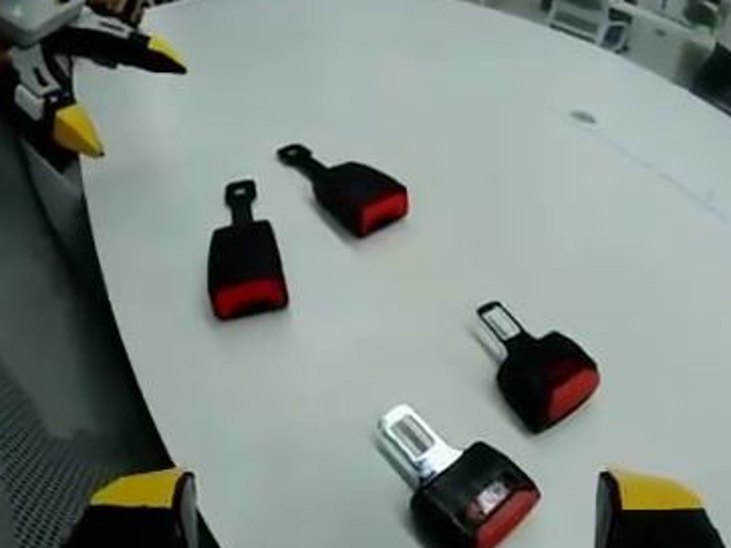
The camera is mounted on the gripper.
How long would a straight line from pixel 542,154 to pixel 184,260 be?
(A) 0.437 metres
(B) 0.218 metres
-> A
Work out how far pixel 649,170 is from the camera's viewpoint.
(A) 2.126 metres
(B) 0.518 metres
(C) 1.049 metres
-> B
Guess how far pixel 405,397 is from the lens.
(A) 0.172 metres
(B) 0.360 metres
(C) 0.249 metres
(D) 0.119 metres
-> C
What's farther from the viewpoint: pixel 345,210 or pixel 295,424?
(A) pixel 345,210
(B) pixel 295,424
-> A
